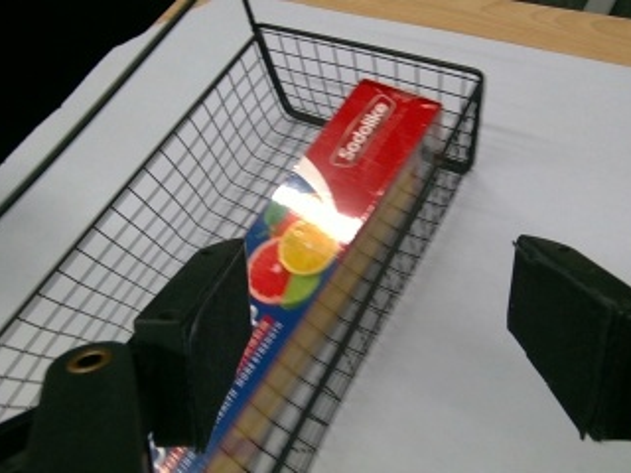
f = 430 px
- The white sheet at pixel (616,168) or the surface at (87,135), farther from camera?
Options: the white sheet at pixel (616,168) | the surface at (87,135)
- the surface at (87,135)
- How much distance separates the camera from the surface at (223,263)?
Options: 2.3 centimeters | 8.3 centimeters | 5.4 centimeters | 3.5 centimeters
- 8.3 centimeters
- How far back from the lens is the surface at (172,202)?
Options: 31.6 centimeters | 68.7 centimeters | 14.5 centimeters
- 31.6 centimeters
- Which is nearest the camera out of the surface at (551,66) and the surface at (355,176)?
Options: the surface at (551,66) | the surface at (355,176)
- the surface at (355,176)
